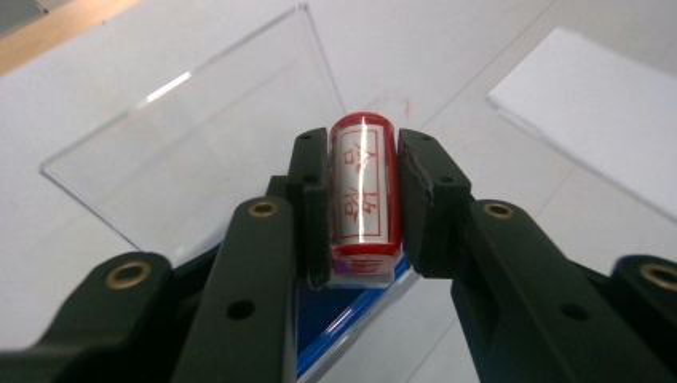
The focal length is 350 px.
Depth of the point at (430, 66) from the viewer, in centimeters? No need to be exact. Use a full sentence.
From the lens, the point at (430, 66) is about 27cm away.
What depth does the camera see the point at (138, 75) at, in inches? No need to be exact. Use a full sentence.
The camera is separated from the point at (138, 75) by 11in.
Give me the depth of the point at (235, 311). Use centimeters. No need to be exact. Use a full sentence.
The point at (235, 311) lies at roughly 6cm from the camera.
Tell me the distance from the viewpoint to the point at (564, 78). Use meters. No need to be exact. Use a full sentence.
From the lens, the point at (564, 78) is about 0.26m away.
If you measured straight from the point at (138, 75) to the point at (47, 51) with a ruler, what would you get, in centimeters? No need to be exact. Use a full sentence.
The point at (138, 75) and the point at (47, 51) are 10cm apart.
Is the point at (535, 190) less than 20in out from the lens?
yes
